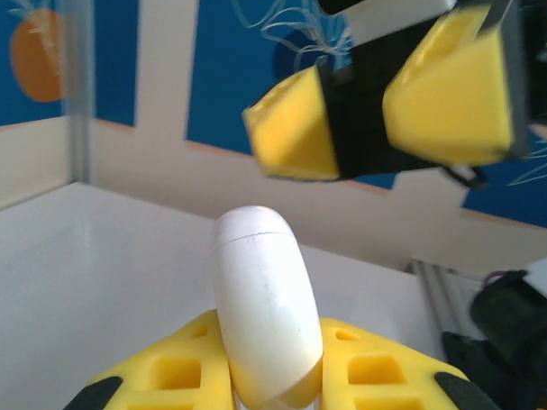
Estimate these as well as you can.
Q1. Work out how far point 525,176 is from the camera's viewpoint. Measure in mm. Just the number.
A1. 597

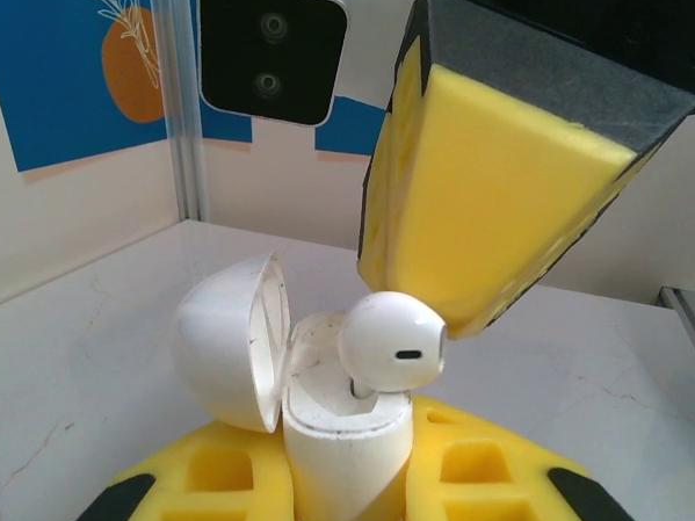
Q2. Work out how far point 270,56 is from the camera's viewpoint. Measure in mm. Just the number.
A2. 135

